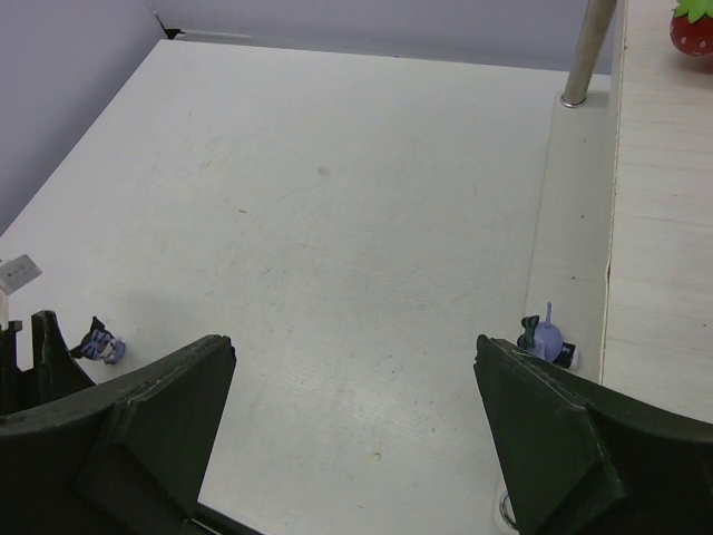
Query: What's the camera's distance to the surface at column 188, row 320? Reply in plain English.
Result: From the look of it, the surface at column 188, row 320 is 55.6 cm from the camera.
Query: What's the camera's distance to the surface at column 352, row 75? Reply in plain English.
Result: From the look of it, the surface at column 352, row 75 is 73.0 cm from the camera.
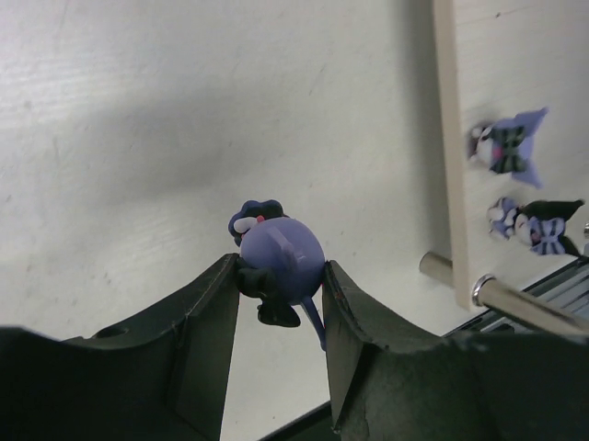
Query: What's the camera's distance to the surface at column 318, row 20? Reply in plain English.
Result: From the look of it, the surface at column 318, row 20 is 25.4 cm from the camera.
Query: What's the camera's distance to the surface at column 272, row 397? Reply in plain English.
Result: From the look of it, the surface at column 272, row 397 is 32.9 cm from the camera.
